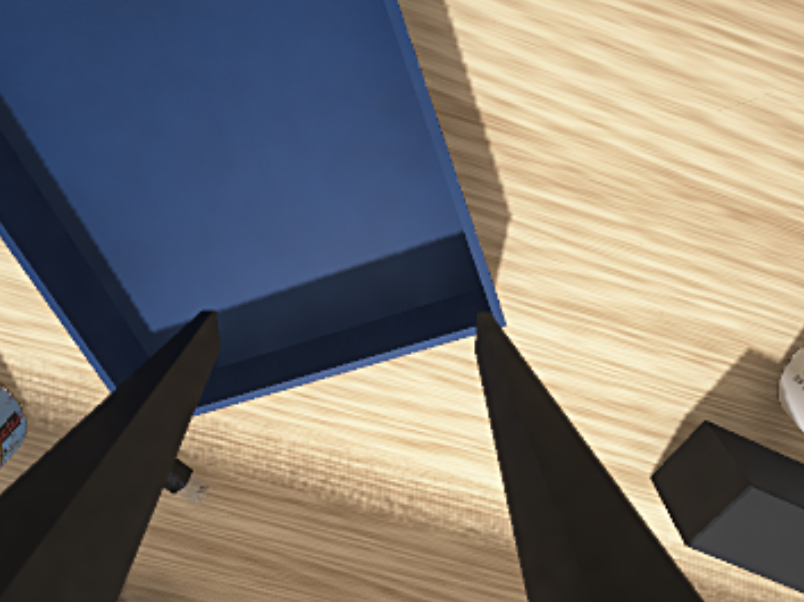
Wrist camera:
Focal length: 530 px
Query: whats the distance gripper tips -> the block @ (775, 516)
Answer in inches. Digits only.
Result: 10.2
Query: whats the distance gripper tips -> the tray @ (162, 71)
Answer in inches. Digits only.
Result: 6.0
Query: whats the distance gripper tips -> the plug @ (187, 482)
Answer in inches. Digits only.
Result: 9.2
